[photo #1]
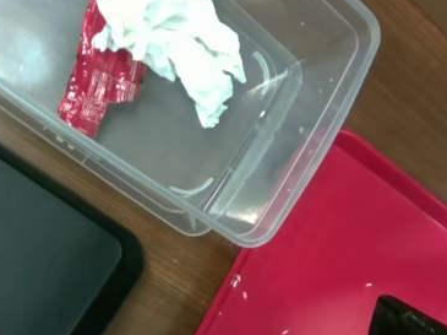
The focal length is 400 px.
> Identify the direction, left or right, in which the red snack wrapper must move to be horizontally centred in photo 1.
Right
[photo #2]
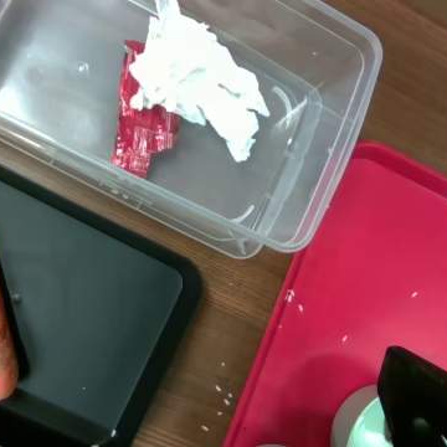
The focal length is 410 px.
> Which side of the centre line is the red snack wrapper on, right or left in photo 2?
Left
